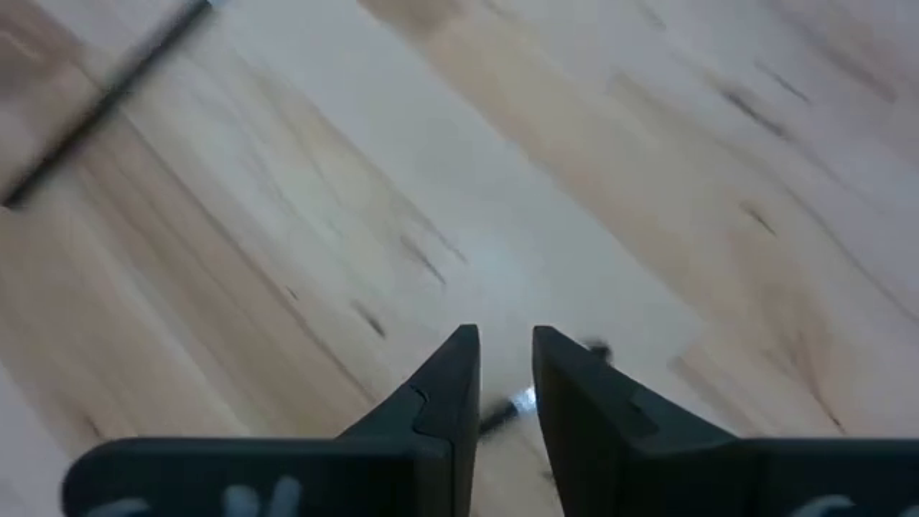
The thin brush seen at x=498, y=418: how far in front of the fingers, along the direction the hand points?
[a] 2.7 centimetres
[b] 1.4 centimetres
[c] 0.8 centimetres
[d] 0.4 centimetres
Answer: a
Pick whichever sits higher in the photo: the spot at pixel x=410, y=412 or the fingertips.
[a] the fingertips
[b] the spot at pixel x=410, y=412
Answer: a
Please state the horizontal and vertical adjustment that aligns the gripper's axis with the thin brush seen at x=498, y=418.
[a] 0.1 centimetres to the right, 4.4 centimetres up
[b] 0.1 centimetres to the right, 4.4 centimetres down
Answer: b
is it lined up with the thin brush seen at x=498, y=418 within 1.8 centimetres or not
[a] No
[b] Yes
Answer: a
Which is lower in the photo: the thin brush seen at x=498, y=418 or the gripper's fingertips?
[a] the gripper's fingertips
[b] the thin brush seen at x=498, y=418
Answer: b
